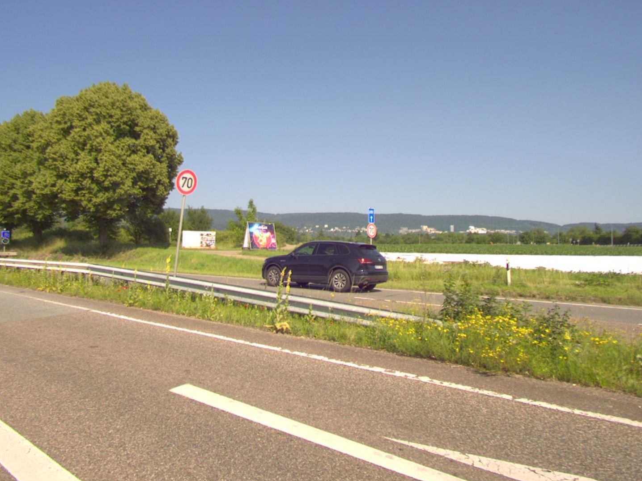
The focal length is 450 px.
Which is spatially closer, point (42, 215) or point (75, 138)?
point (75, 138)

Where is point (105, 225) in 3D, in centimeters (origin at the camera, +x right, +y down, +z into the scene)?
(-2030, -137, 4037)

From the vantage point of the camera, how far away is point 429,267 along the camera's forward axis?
14.2m

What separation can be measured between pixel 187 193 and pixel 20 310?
4271 mm

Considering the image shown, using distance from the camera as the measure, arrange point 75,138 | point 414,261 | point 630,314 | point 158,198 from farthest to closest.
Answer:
point 158,198 > point 75,138 > point 414,261 > point 630,314

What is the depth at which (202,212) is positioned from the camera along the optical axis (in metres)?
68.9

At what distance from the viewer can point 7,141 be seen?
4737cm

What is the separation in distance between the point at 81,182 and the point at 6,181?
56.9 ft

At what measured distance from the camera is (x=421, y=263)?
13700 mm

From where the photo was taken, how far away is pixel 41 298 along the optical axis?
10585mm

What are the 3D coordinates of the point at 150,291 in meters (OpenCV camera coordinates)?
(-3.97, 1.15, 10.08)

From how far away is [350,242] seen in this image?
1498 centimetres

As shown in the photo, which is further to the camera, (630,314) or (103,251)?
(103,251)

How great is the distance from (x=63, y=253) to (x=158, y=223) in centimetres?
1116

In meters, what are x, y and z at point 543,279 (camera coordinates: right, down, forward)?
(7.85, 1.35, 16.71)

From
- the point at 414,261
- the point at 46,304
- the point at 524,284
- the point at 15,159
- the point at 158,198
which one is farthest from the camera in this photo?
the point at 15,159

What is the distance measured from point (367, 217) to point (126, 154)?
96.6ft

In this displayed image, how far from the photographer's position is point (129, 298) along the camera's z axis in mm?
9577

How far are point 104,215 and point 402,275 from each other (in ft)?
101

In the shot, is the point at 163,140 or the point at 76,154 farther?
the point at 163,140

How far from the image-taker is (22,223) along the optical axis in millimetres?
47355

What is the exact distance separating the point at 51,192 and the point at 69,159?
338 centimetres

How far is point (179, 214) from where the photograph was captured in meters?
59.1
